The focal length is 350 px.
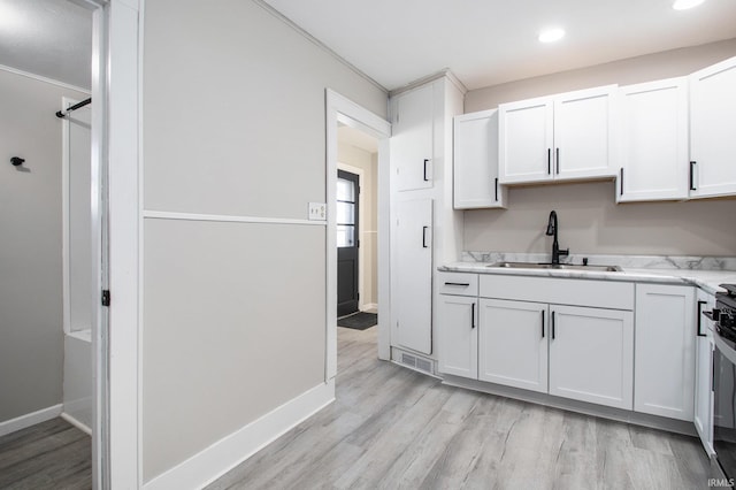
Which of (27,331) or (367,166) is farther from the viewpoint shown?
(367,166)

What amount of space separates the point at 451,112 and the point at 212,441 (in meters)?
2.88

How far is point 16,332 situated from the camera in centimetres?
223

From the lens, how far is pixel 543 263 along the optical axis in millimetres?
2893

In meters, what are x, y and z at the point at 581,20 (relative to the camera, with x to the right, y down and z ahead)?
(1.32, -1.40, 2.17)

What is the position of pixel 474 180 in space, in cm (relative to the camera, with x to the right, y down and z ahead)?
(90, -55, 296)

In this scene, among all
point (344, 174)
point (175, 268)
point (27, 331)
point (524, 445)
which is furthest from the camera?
point (344, 174)

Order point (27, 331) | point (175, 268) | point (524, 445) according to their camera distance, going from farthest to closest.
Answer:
point (27, 331) → point (524, 445) → point (175, 268)

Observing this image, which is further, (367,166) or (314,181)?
(367,166)

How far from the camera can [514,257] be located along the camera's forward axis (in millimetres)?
3039

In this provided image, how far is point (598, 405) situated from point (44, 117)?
4080 mm

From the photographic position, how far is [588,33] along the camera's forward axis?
2.32m

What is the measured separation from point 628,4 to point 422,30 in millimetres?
1176

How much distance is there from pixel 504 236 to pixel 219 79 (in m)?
2.50

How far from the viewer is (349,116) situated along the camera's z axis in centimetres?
269

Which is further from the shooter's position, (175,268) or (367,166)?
(367,166)

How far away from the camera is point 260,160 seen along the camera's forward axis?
195cm

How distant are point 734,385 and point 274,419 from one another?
2097 mm

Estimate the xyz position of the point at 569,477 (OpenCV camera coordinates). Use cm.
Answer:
(95, 110, 165)

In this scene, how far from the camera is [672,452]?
1.84 metres

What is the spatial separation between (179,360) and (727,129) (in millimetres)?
3229

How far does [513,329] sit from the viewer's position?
245 cm

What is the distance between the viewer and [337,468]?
5.69 feet
